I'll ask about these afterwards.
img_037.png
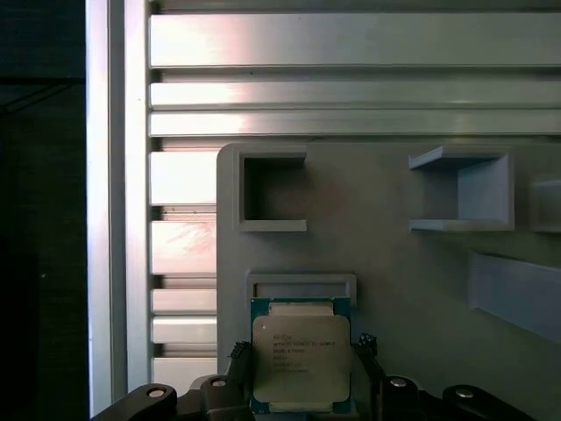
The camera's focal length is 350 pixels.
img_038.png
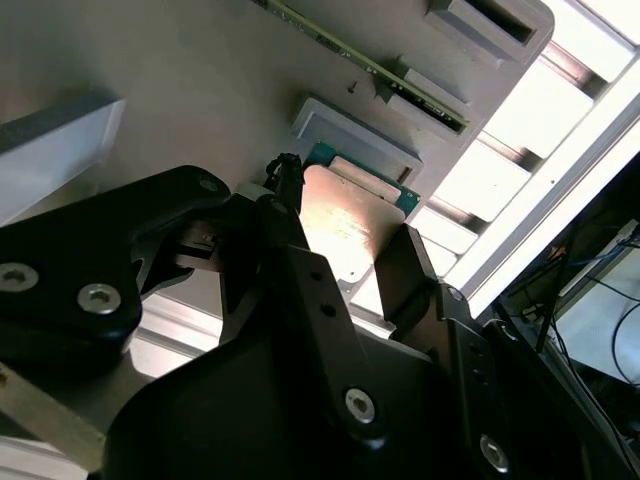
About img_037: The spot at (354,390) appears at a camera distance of 0.142 metres.
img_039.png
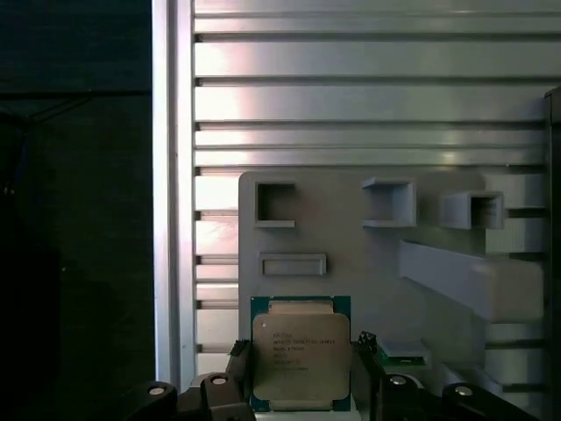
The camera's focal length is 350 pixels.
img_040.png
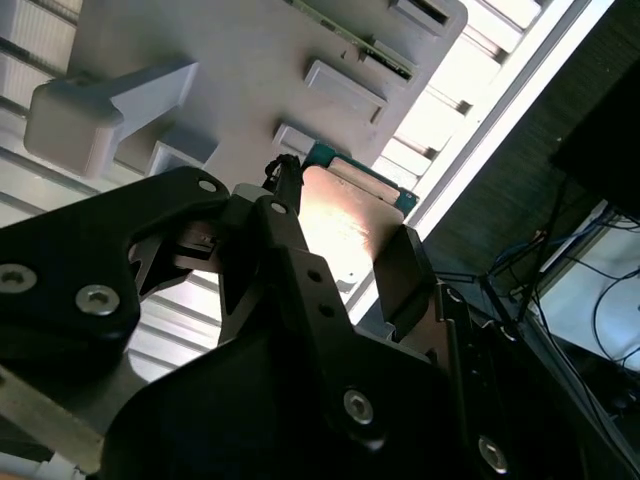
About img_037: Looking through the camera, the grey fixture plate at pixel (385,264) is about 0.194 metres away.
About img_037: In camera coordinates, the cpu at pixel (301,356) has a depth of 0.153 metres.
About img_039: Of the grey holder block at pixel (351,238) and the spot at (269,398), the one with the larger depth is the grey holder block at pixel (351,238).
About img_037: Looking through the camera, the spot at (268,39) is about 0.200 metres away.
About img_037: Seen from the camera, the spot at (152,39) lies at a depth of 0.200 metres.
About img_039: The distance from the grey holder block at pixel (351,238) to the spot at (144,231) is 0.961 metres.
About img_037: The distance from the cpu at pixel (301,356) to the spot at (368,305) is 0.059 metres.
